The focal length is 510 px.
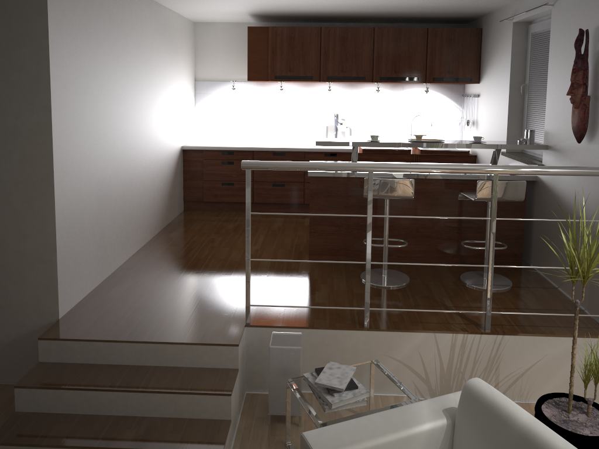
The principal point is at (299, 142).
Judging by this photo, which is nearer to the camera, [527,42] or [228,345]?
[228,345]

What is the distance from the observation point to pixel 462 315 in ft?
11.3

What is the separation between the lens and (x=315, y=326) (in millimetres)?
3241

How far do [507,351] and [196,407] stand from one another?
1.91 meters

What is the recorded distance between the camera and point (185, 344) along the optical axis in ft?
9.90

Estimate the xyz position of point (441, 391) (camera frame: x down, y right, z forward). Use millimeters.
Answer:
(1579, 901, 3242)

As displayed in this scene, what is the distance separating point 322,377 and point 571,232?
1425 mm

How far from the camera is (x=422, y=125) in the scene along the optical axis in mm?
6647

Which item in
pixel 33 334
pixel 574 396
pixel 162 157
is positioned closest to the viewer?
pixel 574 396

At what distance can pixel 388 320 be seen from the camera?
11.0 feet

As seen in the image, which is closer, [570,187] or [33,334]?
[33,334]

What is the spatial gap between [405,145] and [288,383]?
2.14 m

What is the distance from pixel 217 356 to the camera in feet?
9.89

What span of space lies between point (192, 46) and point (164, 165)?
6.03 feet

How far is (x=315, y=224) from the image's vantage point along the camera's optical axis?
4.47m

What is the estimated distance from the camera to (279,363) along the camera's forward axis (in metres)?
2.93

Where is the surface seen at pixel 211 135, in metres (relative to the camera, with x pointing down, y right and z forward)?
(-0.09, -1.17, 6.78)

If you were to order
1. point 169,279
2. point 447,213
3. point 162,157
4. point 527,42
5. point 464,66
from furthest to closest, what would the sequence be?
1. point 464,66
2. point 162,157
3. point 527,42
4. point 447,213
5. point 169,279

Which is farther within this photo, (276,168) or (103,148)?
(103,148)

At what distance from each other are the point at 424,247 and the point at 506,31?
2.34m

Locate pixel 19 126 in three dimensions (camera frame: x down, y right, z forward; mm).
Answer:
(-100, -1742, 3182)

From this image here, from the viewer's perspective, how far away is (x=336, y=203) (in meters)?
4.45

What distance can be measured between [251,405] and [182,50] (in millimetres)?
4149
